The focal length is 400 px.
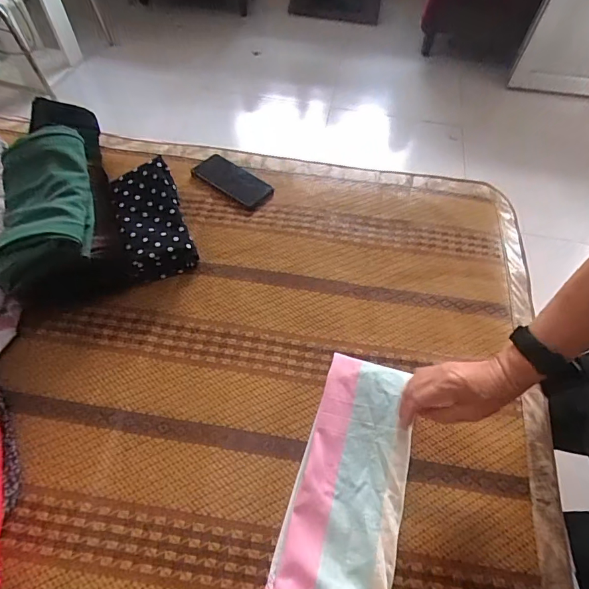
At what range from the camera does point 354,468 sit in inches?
20.09

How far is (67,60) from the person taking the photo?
205.1 cm

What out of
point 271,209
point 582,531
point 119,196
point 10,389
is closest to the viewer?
point 582,531

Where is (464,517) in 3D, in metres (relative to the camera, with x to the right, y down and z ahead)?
(0.221, 0.290, 0.493)

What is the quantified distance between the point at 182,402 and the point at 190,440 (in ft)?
0.198

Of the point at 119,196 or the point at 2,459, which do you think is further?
the point at 119,196

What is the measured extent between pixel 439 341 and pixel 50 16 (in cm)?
219.8

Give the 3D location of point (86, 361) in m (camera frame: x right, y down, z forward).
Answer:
(-0.316, 0.104, 0.608)

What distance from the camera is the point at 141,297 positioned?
0.679 m

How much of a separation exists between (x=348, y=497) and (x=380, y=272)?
385mm

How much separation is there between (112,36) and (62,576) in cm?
239.8

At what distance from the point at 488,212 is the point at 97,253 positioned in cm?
73.2

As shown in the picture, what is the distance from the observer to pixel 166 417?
562 millimetres

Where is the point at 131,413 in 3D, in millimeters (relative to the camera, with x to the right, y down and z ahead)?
(-232, 171, 564)

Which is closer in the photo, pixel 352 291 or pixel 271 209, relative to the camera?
pixel 352 291

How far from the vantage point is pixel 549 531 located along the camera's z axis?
0.488m

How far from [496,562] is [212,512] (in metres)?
0.358

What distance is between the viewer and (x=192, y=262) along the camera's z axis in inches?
27.80

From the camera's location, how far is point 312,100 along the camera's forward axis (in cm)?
229.9

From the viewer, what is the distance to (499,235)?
78.7 centimetres

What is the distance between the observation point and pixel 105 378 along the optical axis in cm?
59.3

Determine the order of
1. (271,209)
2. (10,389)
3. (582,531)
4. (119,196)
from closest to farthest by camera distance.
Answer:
(582,531) → (10,389) → (119,196) → (271,209)

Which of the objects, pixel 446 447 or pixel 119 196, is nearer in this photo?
pixel 446 447
